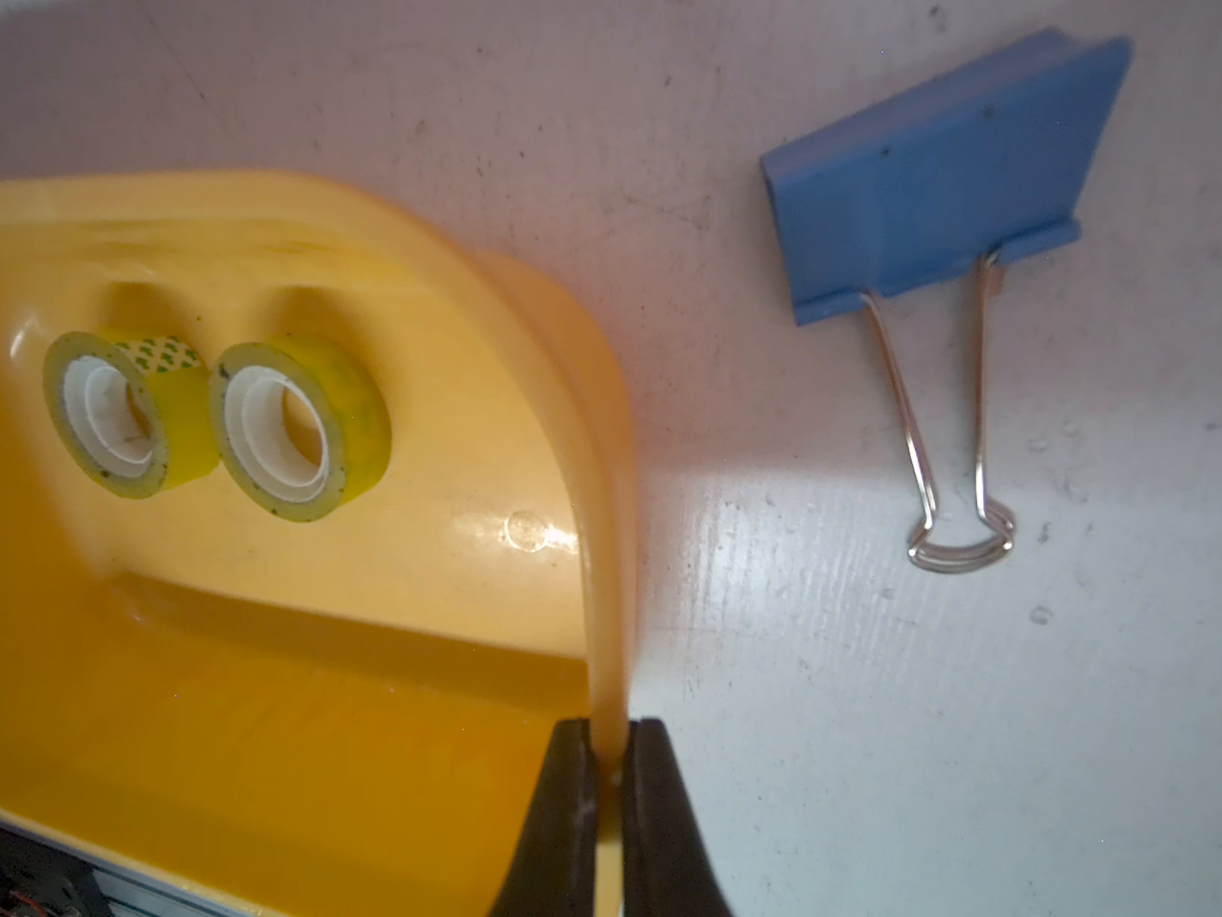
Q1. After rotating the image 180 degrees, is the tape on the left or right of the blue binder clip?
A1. Right

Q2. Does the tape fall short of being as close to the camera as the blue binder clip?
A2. Yes

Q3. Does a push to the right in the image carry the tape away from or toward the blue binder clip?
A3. Toward

